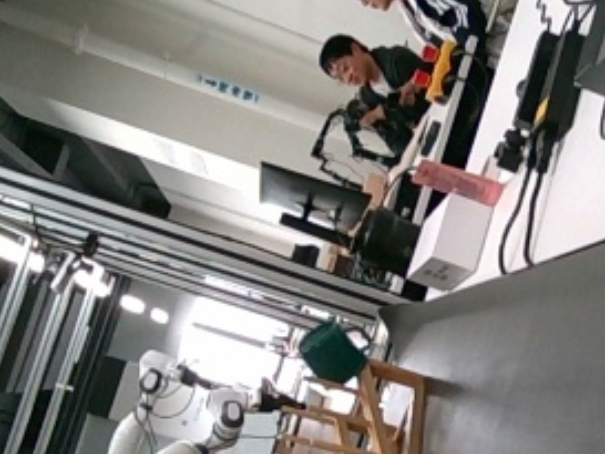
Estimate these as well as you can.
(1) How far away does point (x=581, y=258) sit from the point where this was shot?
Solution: around 66.4 centimetres
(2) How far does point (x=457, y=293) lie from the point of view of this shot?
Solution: around 115.9 centimetres
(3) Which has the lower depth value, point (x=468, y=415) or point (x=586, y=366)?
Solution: point (x=586, y=366)
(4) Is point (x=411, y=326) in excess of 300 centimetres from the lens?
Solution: no
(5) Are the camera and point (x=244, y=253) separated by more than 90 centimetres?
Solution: yes
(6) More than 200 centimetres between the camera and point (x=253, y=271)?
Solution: no
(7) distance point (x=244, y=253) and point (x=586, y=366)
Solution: around 106.1 centimetres
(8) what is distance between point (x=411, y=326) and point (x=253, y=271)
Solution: around 30.9 centimetres
